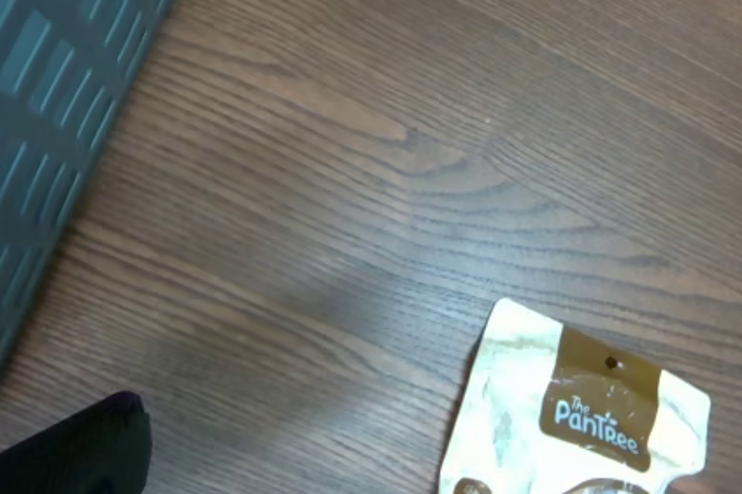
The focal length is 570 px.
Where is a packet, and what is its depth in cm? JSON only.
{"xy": [581, 426], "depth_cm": 31.6}
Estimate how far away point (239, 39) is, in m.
0.32
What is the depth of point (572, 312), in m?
0.35
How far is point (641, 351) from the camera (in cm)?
35.7
